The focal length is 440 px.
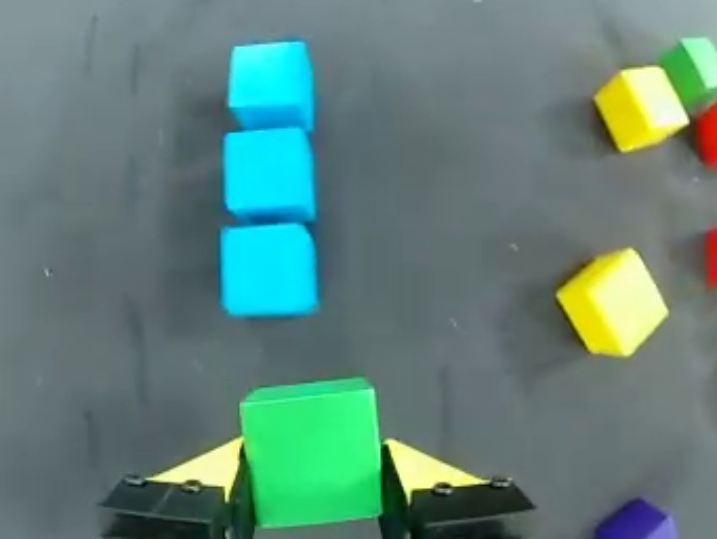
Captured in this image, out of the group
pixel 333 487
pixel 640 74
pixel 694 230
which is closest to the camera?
pixel 333 487

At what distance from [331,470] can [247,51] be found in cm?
15.6

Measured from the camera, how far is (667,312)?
0.18m

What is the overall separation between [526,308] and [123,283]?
0.586 feet

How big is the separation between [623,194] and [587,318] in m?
0.07

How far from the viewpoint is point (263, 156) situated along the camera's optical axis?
6.14 inches

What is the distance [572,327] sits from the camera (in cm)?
17.9

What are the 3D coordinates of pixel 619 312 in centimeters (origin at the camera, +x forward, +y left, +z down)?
(15.0, -10.1, 1.6)

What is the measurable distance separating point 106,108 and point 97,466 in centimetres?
18.0

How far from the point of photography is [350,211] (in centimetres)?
18.5

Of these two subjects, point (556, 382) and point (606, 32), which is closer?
point (556, 382)

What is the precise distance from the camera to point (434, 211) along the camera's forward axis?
18.5cm

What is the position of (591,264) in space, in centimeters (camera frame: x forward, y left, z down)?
(18.0, -10.6, -0.3)

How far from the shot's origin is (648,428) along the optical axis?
6.81 inches

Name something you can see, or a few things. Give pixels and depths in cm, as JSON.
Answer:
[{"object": "green cube", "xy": [310, 438], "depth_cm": 9.4}]

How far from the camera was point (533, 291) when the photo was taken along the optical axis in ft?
0.59

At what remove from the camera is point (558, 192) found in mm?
186
